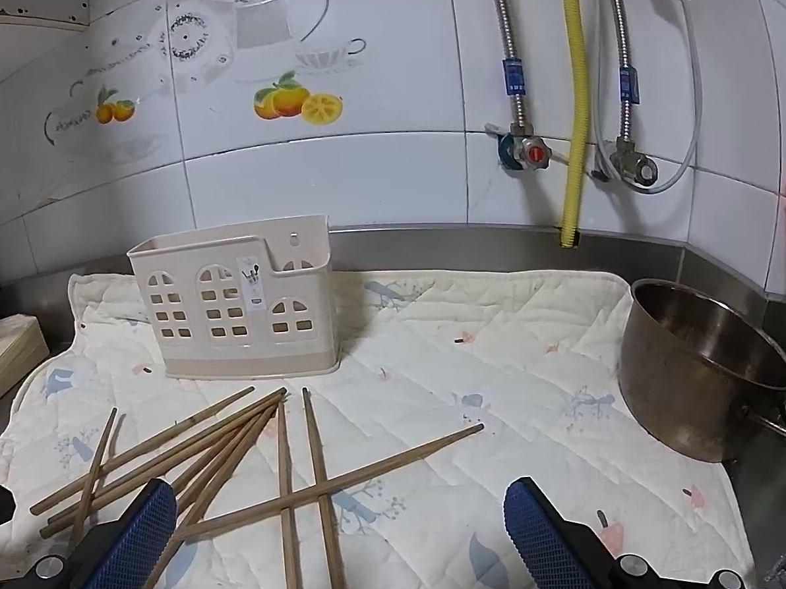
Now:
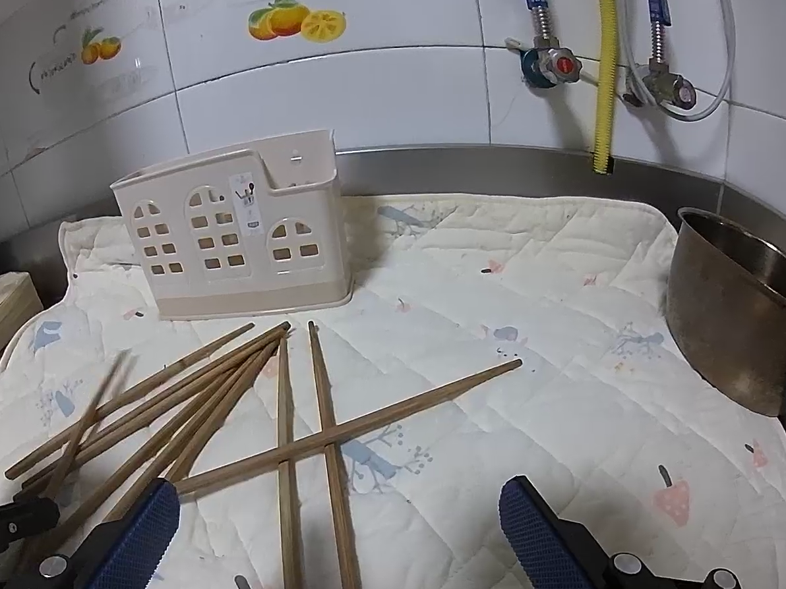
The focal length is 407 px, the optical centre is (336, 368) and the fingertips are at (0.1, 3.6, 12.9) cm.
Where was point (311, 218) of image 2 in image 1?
[307, 298]
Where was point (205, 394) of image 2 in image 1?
[214, 450]
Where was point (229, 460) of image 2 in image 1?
[239, 507]
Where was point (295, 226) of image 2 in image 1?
[293, 304]
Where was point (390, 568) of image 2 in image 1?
out of view
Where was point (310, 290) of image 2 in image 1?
[304, 359]
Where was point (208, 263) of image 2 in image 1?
[215, 332]
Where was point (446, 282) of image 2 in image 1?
[423, 352]
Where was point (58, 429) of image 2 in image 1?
[79, 472]
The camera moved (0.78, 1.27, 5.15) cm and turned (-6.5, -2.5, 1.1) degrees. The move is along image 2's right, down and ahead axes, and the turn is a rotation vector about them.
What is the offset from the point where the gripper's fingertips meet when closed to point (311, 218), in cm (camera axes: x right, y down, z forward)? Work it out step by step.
Match in image 1: (307, 298)
Lens distortion: too large to triangulate
Depth by eye: about 29.6 cm
Right of the camera: about -1.9 cm
Down from the camera: about -11.5 cm
Offset = (right, down, depth) - fingertips = (-1.9, -11.5, 29.6) - (0.1, 3.6, 12.9) = (-2.0, -15.1, 16.7) cm
Is that point where the fingertips would close? no
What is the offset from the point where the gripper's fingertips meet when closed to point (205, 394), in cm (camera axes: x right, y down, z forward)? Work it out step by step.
Match in image 1: (214, 450)
Lens distortion: small
Corrected for the turn = (214, 450) rotated by (6.5, 2.5, -1.1) degrees = (236, 404)
Shift in x = 236 - 205 = 31 px
Pixels from centre = 236 - 336 = -100 px
Depth = (focal length * move right - pixels from centre * move ahead) / shift = (407 * 0.78 - (-100) * 5.15) / 31 = (317.46 - (-515)) / 31 = 832.46 / 31 = 26.9 cm
Right of the camera: about -9.0 cm
Down from the camera: about 1.8 cm
Offset = (right, down, depth) - fingertips = (-9.0, 1.8, 26.9) - (0.1, 3.6, 12.9) = (-9.1, -1.8, 14.0) cm
Is that point where the fingertips would close? no
